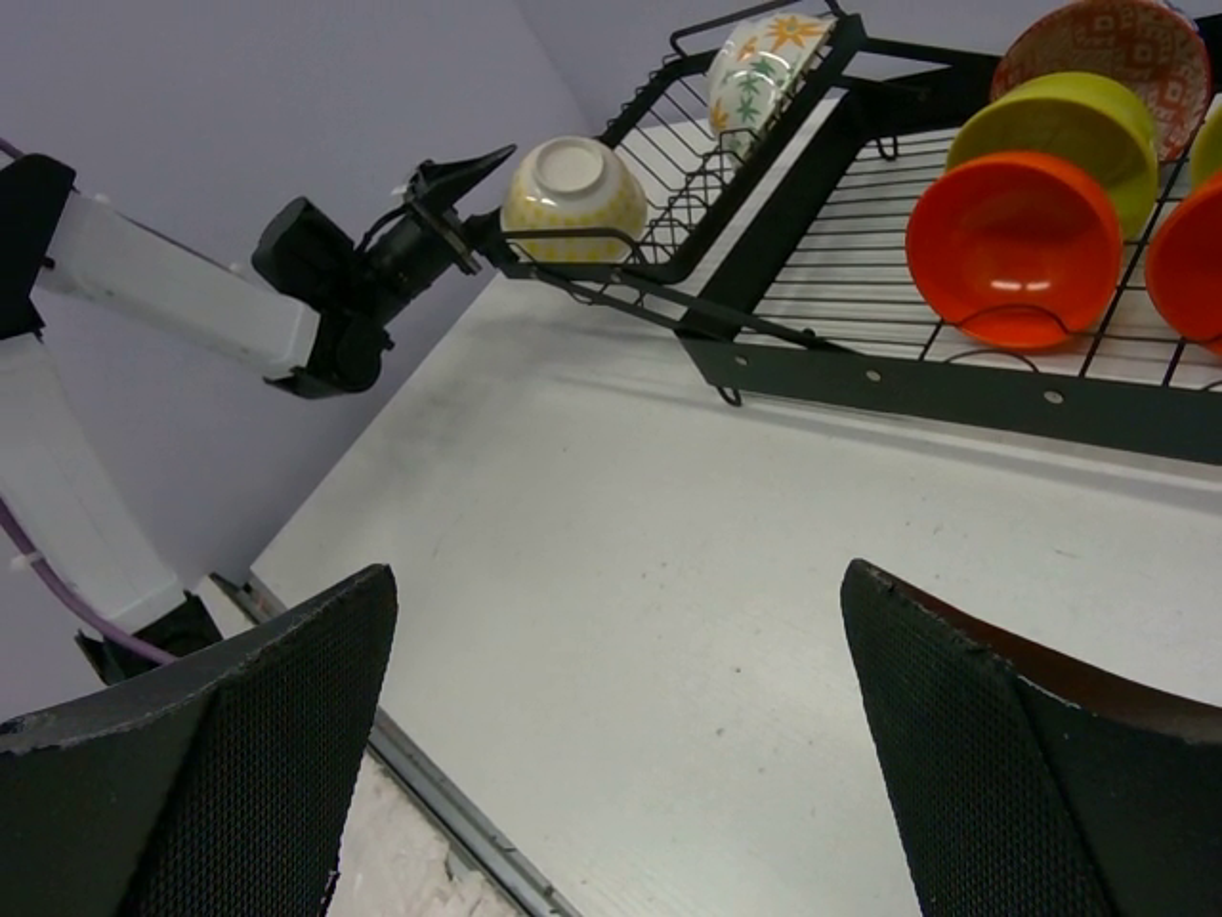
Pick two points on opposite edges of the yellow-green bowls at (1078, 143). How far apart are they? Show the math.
True size ≈ 9.2 cm
Opposite edges: (987, 107), (1157, 175)
Size in the image = √((1157 - 987)² + (175 - 107)²) = 183 px
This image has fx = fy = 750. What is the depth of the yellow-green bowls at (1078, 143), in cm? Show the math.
Distance from the camera = focal length × true size / size in the image = 750 × 9.2 / 183 = 37.7 cm
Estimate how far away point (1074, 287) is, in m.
0.400
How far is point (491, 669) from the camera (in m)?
0.513
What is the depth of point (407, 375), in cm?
90.3
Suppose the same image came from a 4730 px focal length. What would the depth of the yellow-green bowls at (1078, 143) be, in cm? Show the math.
Distance from the camera = focal length × true size / size in the image = 4730 × 9.2 / 183 = 237.8 cm
